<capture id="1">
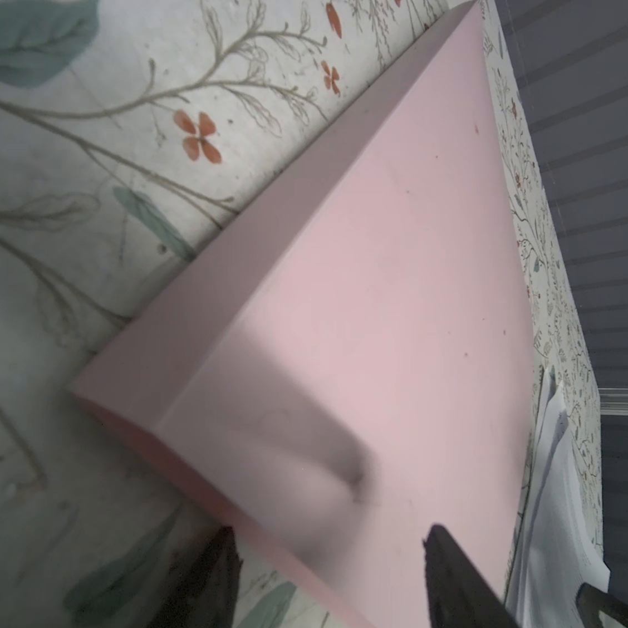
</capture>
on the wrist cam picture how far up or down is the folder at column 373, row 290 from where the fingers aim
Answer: up: 4.5 centimeters
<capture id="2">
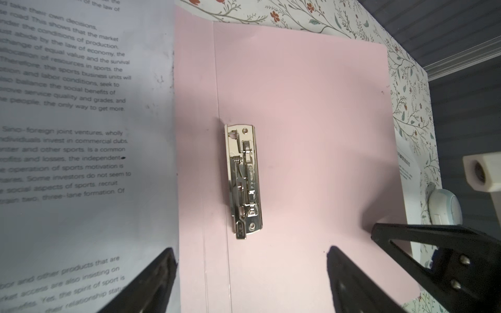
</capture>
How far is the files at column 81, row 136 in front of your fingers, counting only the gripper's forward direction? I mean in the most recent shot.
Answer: 5.2 centimeters
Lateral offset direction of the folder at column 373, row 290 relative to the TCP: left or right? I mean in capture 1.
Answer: right
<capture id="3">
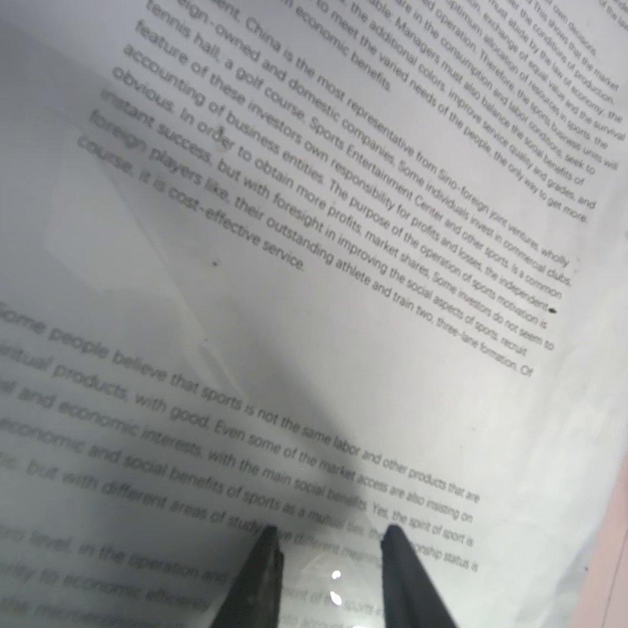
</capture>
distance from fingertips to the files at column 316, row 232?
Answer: 7.7 centimeters
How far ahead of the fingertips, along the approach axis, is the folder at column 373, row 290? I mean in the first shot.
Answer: 5.5 centimeters
